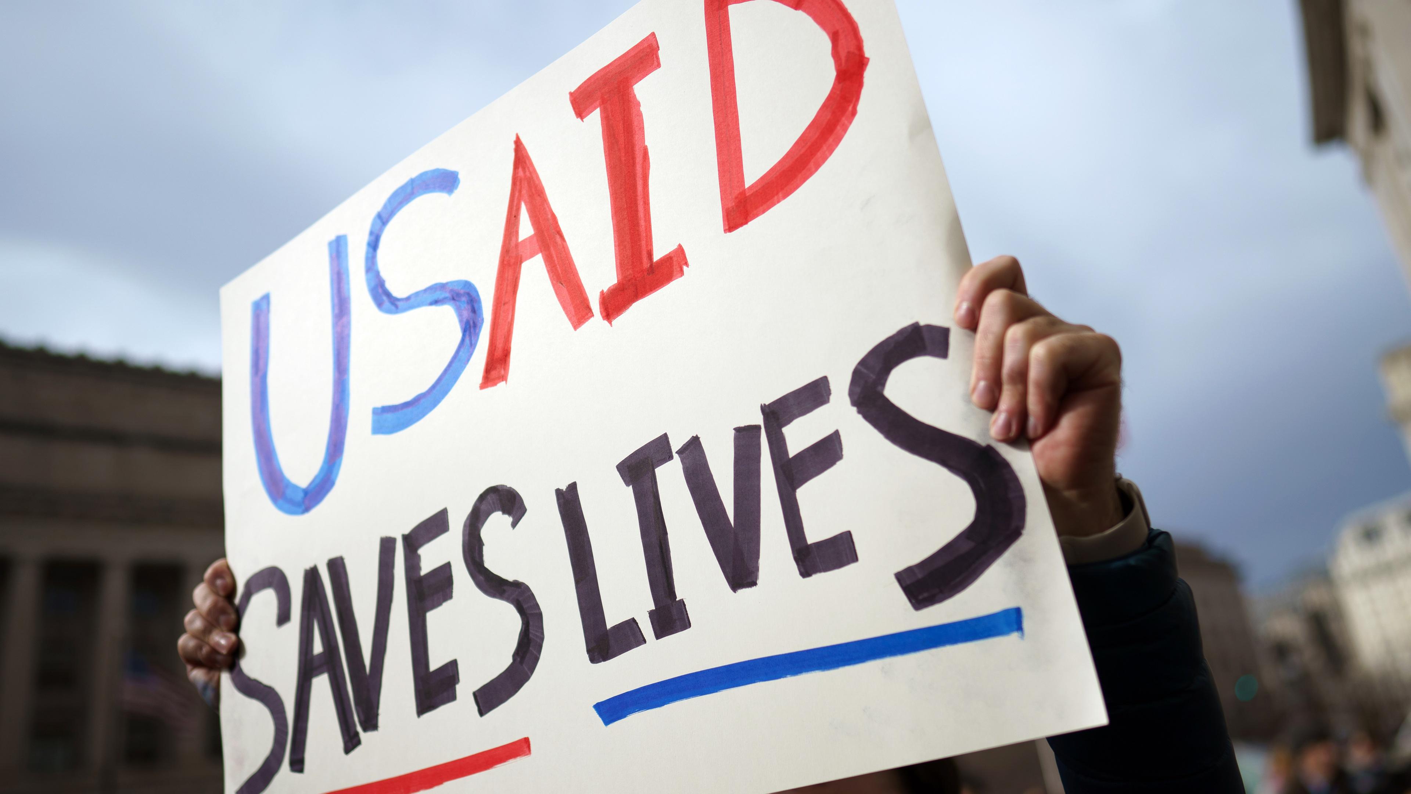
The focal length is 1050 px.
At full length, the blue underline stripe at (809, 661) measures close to 9.5 inches.
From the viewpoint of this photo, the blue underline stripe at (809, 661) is 22.8 inches away.
